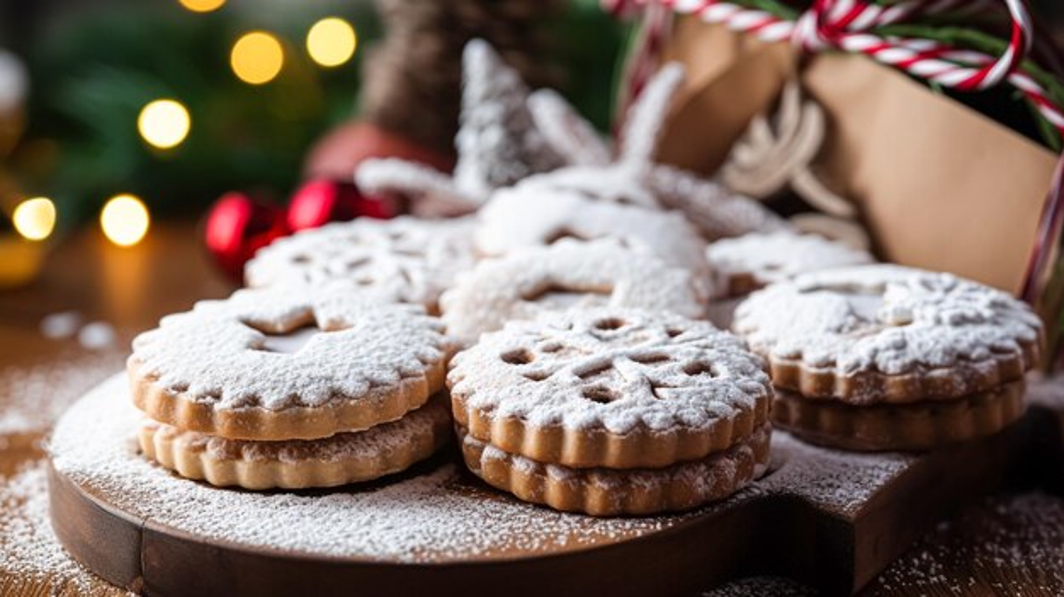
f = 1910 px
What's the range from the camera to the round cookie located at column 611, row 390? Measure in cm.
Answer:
37.1 centimeters
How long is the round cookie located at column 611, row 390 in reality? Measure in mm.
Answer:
63 millimeters
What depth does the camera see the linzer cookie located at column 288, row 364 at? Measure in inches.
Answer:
15.0 inches
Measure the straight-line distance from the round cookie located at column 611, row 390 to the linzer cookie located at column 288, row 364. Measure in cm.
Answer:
6.5 centimeters
